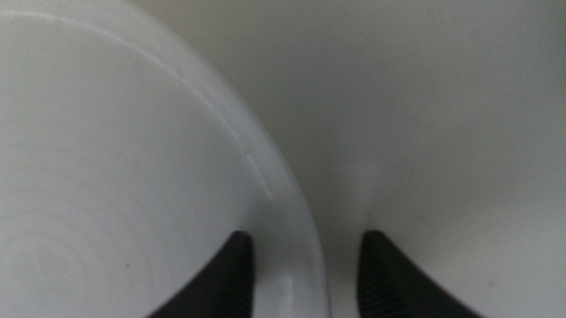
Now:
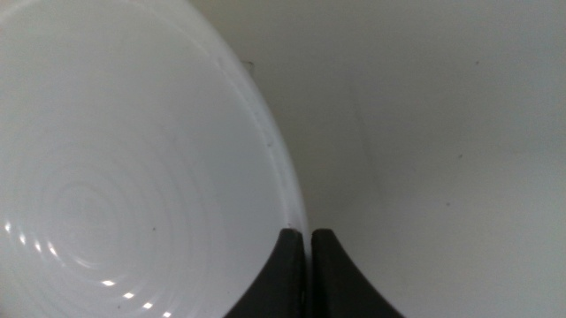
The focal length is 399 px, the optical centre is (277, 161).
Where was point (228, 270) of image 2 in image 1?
out of view
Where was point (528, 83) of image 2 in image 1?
out of view
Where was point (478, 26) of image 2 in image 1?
out of view
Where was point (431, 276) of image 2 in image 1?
out of view
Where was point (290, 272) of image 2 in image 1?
on the gripper
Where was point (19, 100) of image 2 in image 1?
out of view
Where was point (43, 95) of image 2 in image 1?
out of view
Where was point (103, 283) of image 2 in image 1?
out of view
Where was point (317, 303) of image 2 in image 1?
on the gripper
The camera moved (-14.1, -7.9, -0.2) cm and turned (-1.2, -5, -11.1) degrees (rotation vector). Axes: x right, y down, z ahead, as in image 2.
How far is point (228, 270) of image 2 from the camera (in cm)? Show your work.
Match in image 1: out of view, so can't triangulate
Depth by eye ≈ 13.8 cm
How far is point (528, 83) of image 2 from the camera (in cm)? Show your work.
Match in image 1: out of view, so can't triangulate
Depth by eye ≈ 11.8 cm
